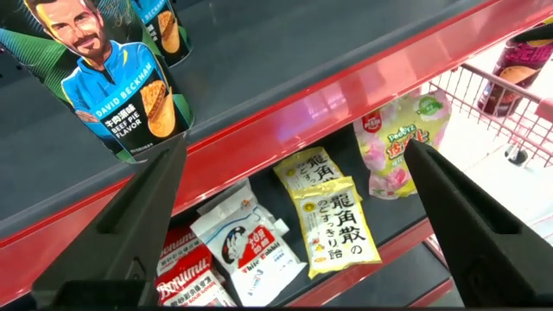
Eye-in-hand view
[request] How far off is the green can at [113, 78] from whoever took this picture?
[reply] 6.2 in.
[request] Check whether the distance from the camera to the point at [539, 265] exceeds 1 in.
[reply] Yes.
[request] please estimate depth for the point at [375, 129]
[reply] 19.8 in.
